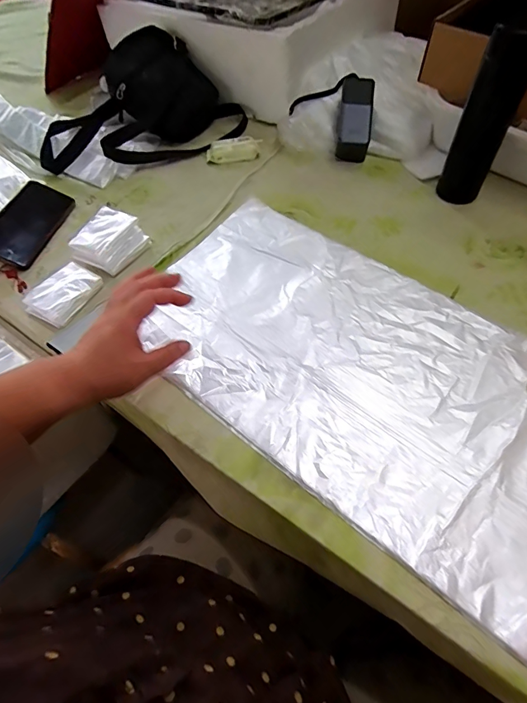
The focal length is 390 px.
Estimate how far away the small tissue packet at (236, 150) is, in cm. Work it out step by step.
Edge pixels: (206, 153), (259, 148)
Real size ≈ 9.9 cm
Apparent size = √((259 - 206)² + (153 - 148)²) = 53 px
Depth = focal length × real size / apparent size = 390 × 9.9 / 53 = 72.8 cm
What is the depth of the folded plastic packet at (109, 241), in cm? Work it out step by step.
Edge pixels: (134, 216), (88, 265)
Real size ≈ 10.0 cm
Apparent size = √((134 - 88)² + (265 - 216)²) = 67 px
Depth = focal length × real size / apparent size = 390 × 10.0 / 67 = 58.2 cm
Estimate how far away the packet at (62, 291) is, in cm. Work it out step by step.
Edge pixels: (85, 268), (37, 318)
Real size ≈ 9.8 cm
Apparent size = √((85 - 37)² + (318 - 268)²) = 69 px
Depth = focal length × real size / apparent size = 390 × 9.8 / 69 = 55.4 cm
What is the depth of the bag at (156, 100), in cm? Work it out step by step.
Edge pixels: (49, 125), (247, 125)
Real size ≈ 36.7 cm
Apparent size = 247 - 49 = 198 px
Depth = focal length × real size / apparent size = 390 × 36.7 / 198 = 72.3 cm
